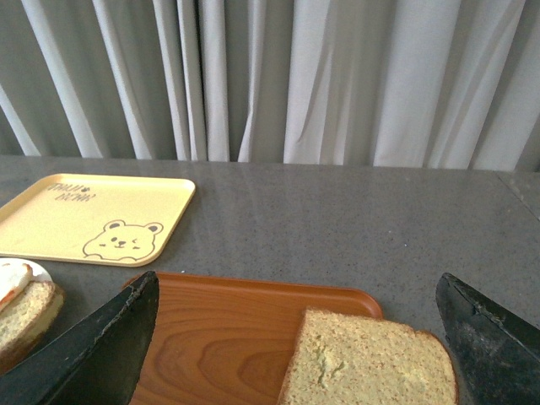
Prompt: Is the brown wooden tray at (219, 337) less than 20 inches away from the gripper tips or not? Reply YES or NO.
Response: YES

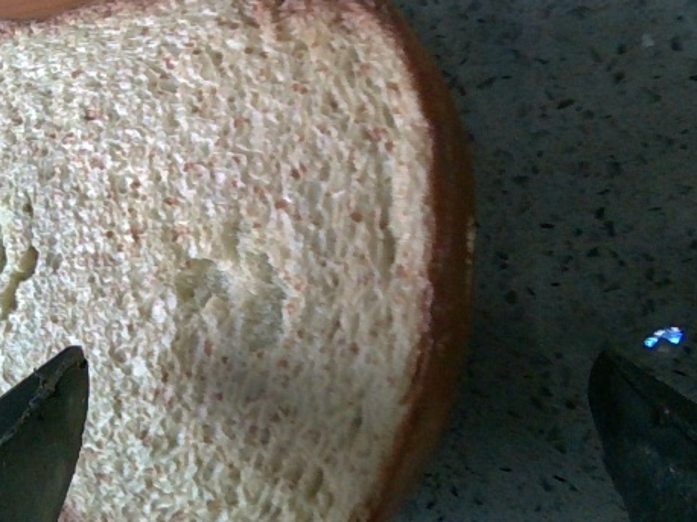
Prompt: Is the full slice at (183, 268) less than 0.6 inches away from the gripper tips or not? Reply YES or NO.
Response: NO

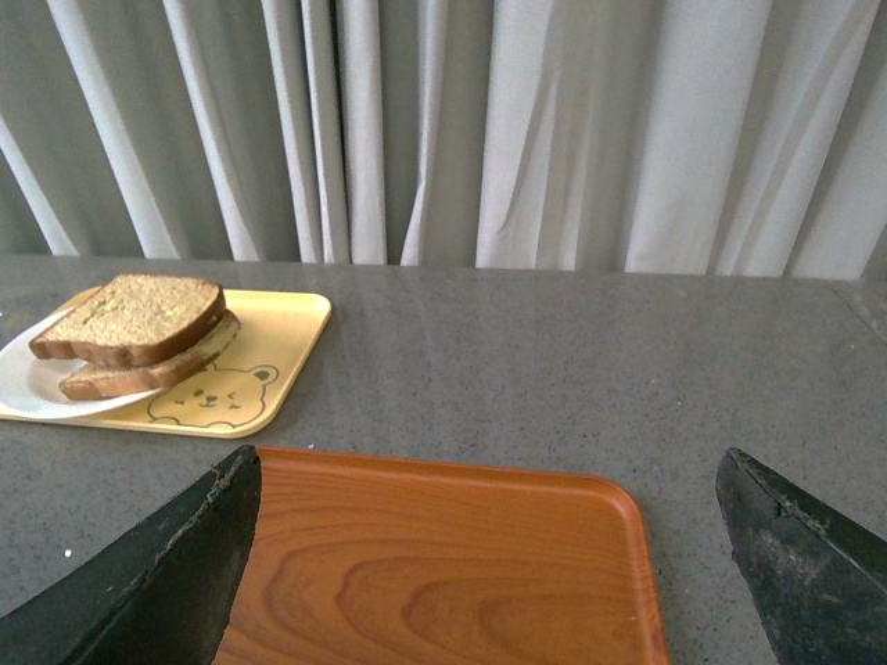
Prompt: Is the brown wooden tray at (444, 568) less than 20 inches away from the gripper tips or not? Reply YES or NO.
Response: YES

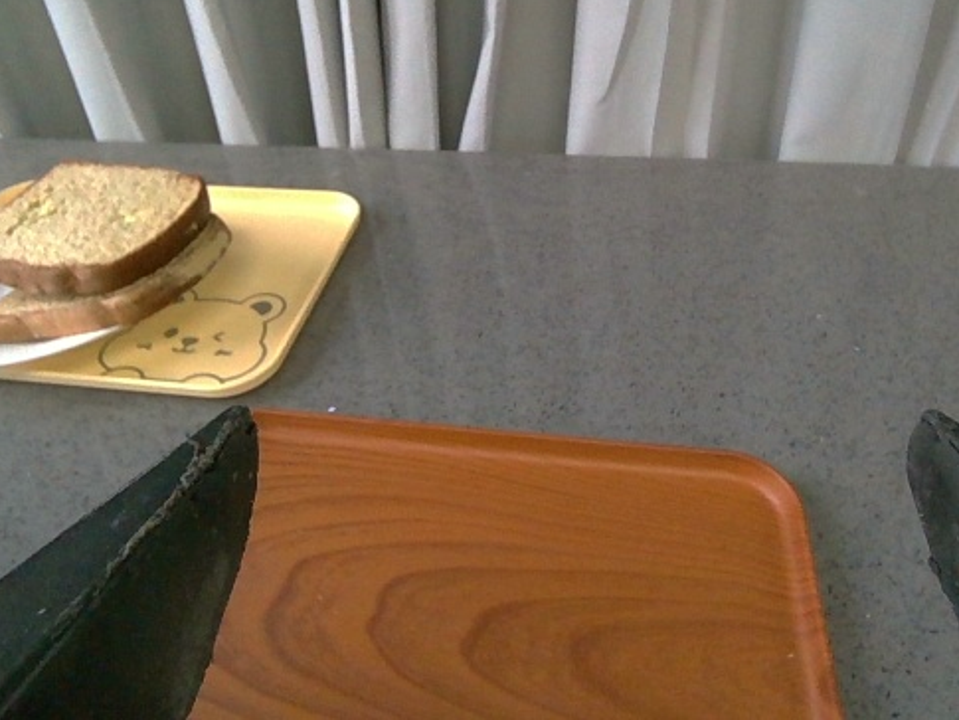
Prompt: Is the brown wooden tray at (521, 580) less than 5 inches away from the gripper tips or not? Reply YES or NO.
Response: NO

